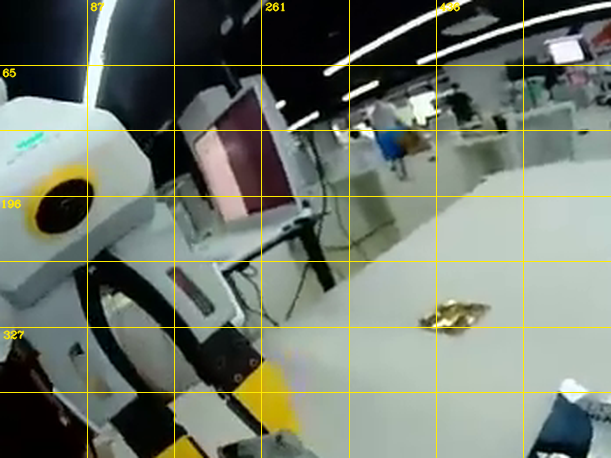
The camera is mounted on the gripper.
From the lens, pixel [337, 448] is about 25.2 centimeters away.
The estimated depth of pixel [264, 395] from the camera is 13.6 centimeters.
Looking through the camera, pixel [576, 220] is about 47.5 centimeters away.
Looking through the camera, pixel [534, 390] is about 22.1 centimeters away.
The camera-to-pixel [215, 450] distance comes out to 30.6 centimeters.
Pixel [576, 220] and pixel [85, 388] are 63.5 centimeters apart.
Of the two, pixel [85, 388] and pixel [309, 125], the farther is pixel [309, 125].
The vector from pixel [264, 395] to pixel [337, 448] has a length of 16.2 centimeters.
